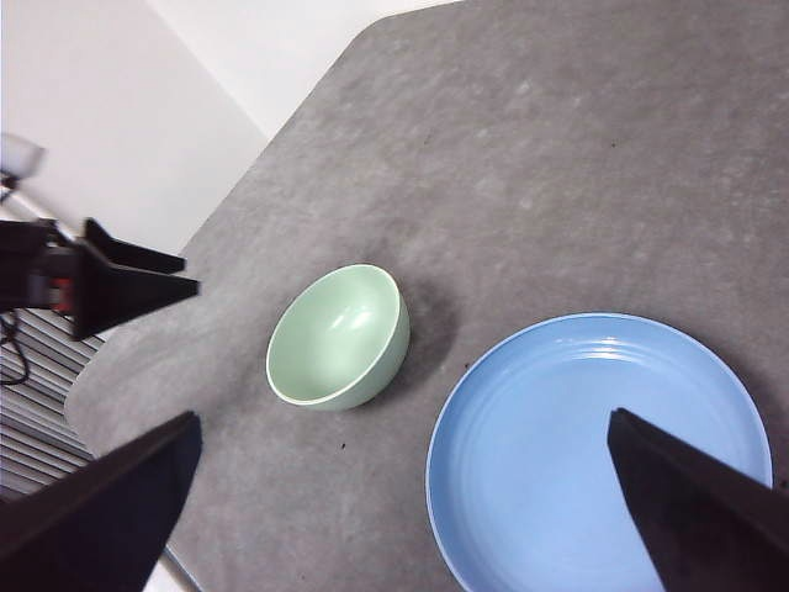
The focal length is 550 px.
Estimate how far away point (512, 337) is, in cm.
39.5
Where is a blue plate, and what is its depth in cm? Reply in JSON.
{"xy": [527, 508], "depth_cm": 34.5}
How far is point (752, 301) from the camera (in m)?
0.354
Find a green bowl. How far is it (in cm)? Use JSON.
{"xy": [338, 344], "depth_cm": 53.0}
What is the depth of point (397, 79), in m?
0.782
